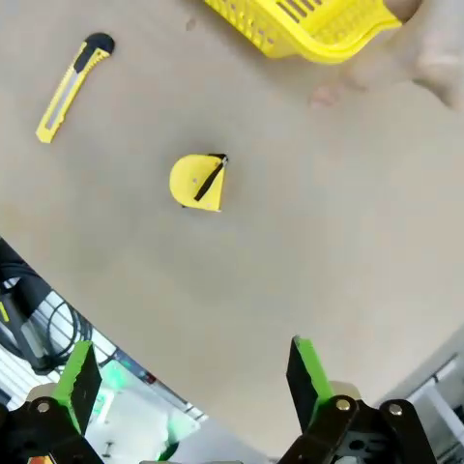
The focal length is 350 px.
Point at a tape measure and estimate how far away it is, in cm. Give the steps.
Position in the image: (197, 183)
Opposite edges: (169, 175), (223, 183)
Size in the image = √((223 − 169)² + (183 − 175)²) = 55 px
Actual size ≈ 5.8 cm
Distance from the camera = focal length × actual size ÷ size in the image = 350 × 5.8 ÷ 55 = 36.9 cm
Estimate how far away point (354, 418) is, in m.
0.084
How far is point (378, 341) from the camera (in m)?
0.447
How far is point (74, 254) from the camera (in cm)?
42.6
